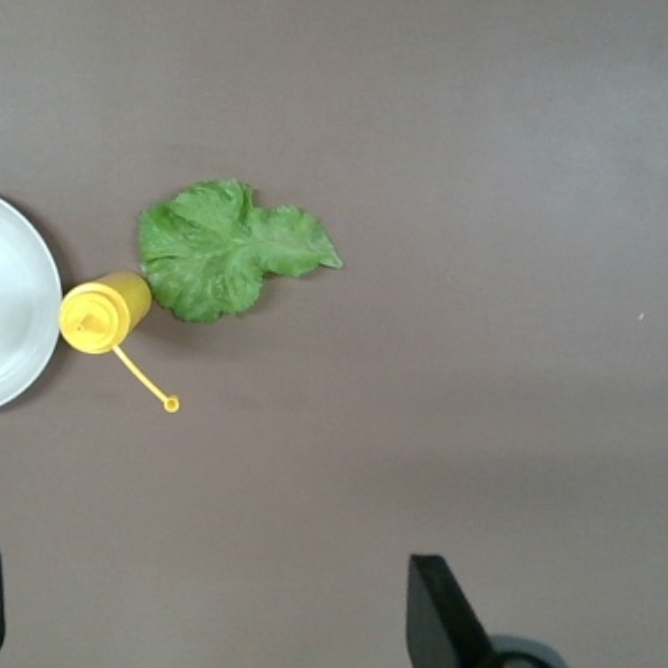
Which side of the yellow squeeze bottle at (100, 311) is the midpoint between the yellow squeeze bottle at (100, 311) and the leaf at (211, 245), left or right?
right
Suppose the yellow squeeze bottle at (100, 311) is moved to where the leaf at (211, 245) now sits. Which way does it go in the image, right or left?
right
